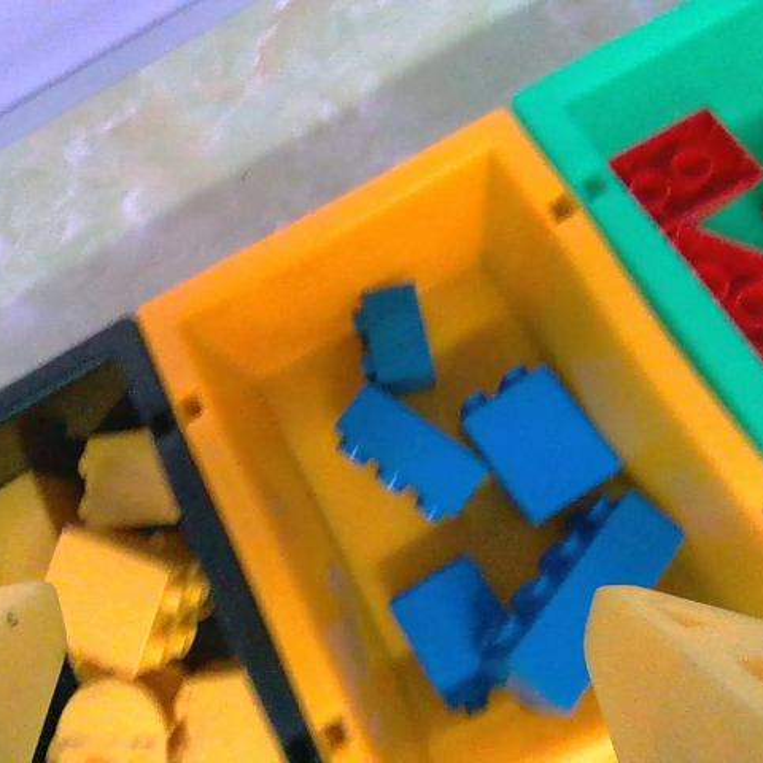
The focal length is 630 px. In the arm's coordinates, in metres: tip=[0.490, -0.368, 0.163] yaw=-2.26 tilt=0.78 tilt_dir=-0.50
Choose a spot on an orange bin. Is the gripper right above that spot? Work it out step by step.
Orange bin: at (472, 221)
Spot straight below the gripper: (392, 557)
Gap right in the image ≈ 0.032 m
Gap up in the image ≈ 0.106 m
Image right, in the arm's axes = (cos(yaw), sin(yaw)) = (cos(-2.26), sin(-2.26)) = (-0.636, -0.772)
Image up, in the arm's axes = (-sin(yaw), cos(yaw)) = (0.772, -0.636)
Move = gap right × image right + gap up × image up = 0.032 × (-0.636, -0.772) + 0.106 × (0.772, -0.636) = (0.061, -0.092) m
New position = tip + move = (0.490, -0.368) + (0.061, -0.092) = (0.551, -0.460) m
Distance to move = √(0.061² + (-0.092)²) = 0.110 m
Lined up (within 0.02 m)? 0.110 ≥ 0.02, so no
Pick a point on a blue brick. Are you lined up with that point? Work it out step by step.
Blue brick: at (533, 433)
Spot straight below the gripper: (392, 557)
Gap right in the image ≈ 0.046 m
Gap up in the image ≈ 0.038 m
Image right, in the arm's axes = (cos(yaw), sin(yaw)) = (cos(-2.26), sin(-2.26)) = (-0.636, -0.772)
Image up, in the arm's axes = (-sin(yaw), cos(yaw)) = (0.772, -0.636)
Move = gap right × image right + gap up × image up = 0.046 × (-0.636, -0.772) + 0.038 × (0.772, -0.636) = (0.000, -0.060) m
New position = tip + move = (0.490, -0.368) + (0.000, -0.060) = (0.490, -0.428) m
Distance to move = √(0.000² + (-0.060)²) = 0.060 m
Lined up (within 0.02 m)? 0.060 ≥ 0.02, so no
